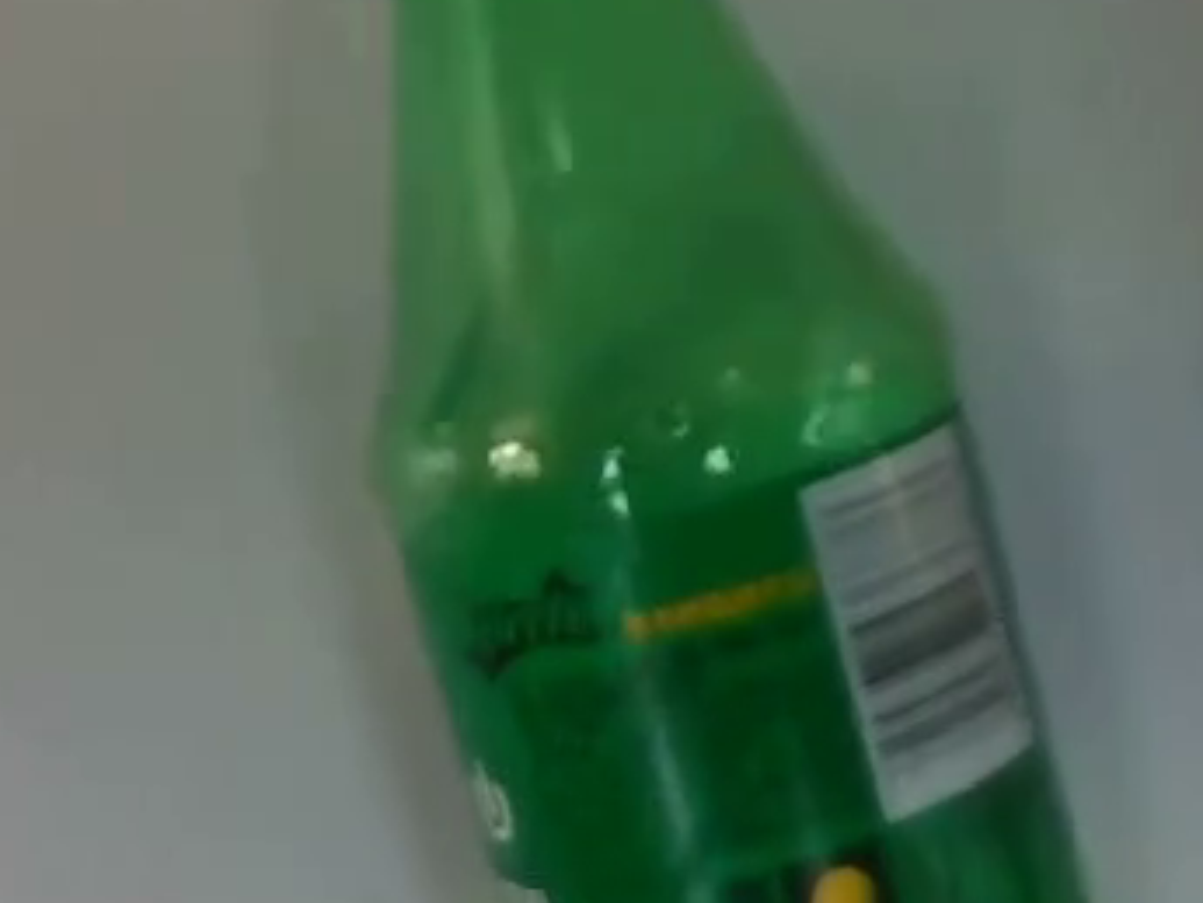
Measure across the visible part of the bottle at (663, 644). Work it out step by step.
Physical span ≈ 5.7 cm
Edge pixels: (448, 700), (995, 560)
Apparent span = √((995 − 448)² + (700 − 560)²) = 565 px
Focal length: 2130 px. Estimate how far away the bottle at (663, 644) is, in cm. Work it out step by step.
Distance = focal length × physical span / apparent span = 2130 × 5.7 / 565 = 21.5 cm
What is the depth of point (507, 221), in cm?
21.7
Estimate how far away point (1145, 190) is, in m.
0.263
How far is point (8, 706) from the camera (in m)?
0.247
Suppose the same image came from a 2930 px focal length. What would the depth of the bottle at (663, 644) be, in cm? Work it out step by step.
Distance = focal length × physical span / apparent span = 2930 × 5.7 / 565 = 29.6 cm
